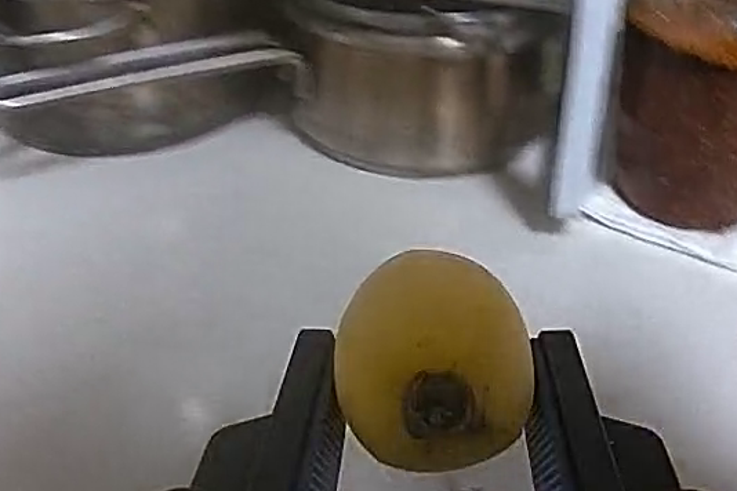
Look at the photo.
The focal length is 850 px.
**Question:** The lemon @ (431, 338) is the target. Which way does the jar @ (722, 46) have to move in the image to reach it, right or left?
**Answer:** Left

**Question:** From this view, does the lemon appear narrower than 0.01 m?
**Answer:** Nope

**Question:** Judging by depth from the camera, is the lemon farther or closer than the jar?
**Answer:** Closer

**Question:** Relative to the photo, should the lemon be pushed down or up so it arrives at the jar?
**Answer:** Up

